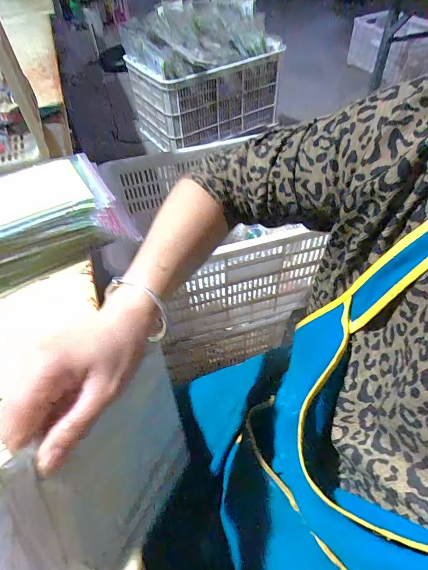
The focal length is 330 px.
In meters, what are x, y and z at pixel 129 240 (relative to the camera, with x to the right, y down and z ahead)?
(-0.137, -0.073, 0.544)

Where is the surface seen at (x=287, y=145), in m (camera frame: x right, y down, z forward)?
(0.068, -0.130, 0.312)

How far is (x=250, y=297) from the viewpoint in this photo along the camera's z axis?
2.681 feet

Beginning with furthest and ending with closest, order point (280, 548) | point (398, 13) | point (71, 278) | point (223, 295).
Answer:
point (398, 13) > point (223, 295) > point (71, 278) > point (280, 548)

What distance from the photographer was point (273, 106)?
1619mm

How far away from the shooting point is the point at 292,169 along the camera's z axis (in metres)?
0.30

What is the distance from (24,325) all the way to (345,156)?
43.1cm

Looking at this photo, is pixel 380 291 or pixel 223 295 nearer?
pixel 380 291

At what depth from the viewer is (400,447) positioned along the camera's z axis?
241mm

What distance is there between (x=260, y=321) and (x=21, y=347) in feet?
2.00

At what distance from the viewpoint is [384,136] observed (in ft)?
0.78

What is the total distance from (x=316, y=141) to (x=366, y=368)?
0.20 meters

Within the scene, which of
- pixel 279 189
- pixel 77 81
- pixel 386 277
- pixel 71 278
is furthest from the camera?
pixel 77 81

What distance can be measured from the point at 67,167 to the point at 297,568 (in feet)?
2.12

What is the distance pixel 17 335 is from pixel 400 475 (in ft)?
1.44

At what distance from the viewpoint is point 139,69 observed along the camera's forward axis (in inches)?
57.51

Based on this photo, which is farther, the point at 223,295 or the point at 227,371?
the point at 223,295

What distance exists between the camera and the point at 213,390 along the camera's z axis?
58.1 centimetres

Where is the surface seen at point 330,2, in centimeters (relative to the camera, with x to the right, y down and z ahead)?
(73.0, -176.6, 208.5)

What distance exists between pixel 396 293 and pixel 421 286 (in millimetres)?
19

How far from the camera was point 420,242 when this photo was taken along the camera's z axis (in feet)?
0.73

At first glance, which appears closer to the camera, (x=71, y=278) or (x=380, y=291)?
(x=380, y=291)

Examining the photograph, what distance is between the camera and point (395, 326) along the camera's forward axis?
0.24 meters
